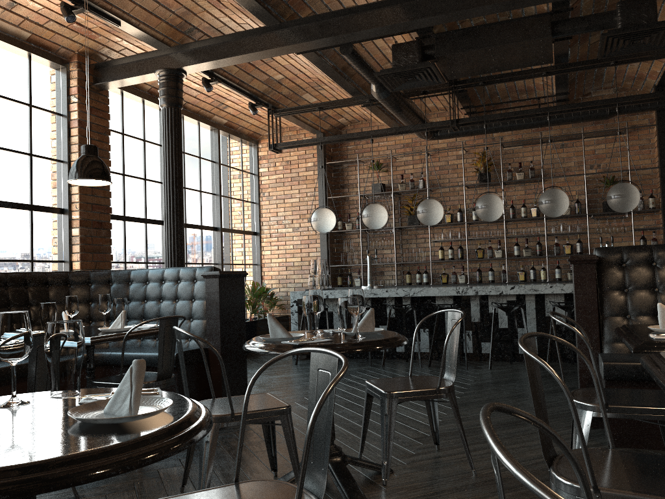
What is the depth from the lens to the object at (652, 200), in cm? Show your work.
Edge pixels: (651, 190), (652, 209)
True size parallel to the image plane: about 27.1 cm
Size in pixels = sqrt((652 - 651)^2 + (209 - 190)^2) = 19 px
Focal length: about 580 px
Depth = focal length * true size / size in pixels = 580 * 27.1 / 19 = 827.3 cm
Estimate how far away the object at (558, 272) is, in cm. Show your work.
Edge pixels: (557, 261), (558, 281)
True size parallel to the image plane: about 28.6 cm
Size in pixels = sqrt((558 - 557)^2 + (281 - 261)^2) = 20 px
Depth = focal length * true size / size in pixels = 580 * 28.6 / 20 = 829.4 cm
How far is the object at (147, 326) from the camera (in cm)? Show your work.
Edge pixels: (132, 327), (159, 324)
True size parallel to the image plane: about 19.2 cm
Size in pixels = sqrt((159 - 132)^2 + (327 - 324)^2) = 27 px
Depth = focal length * true size / size in pixels = 580 * 19.2 / 27 = 412.4 cm
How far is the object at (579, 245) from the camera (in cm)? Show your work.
Edge pixels: (578, 234), (579, 254)
True size parallel to the image plane: about 28.6 cm
Size in pixels = sqrt((579 - 578)^2 + (254 - 234)^2) = 20 px
Depth = focal length * true size / size in pixels = 580 * 28.6 / 20 = 829.4 cm
